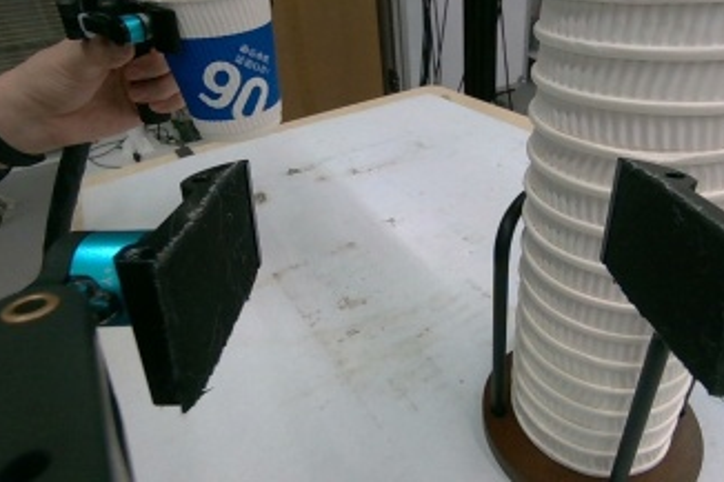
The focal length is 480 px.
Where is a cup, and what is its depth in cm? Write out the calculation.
Location: (220, 65)
Edges: (169, 64), (273, 51)
Size in the image = √((273 − 169)² + (64 − 51)²) = 105 px
Physical size ≈ 6.1 cm
Depth = focal length × physical size / size in the image = 480 × 6.1 / 105 = 27.9 cm
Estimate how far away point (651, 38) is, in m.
0.129
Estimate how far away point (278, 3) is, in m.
1.834
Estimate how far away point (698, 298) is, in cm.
7.8
